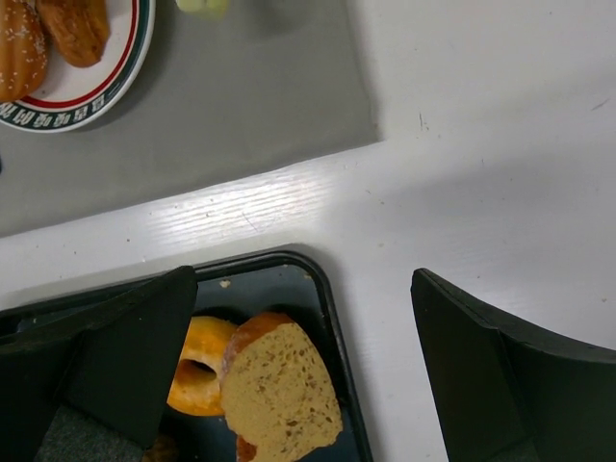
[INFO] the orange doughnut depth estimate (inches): 12.9
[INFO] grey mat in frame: Yep.
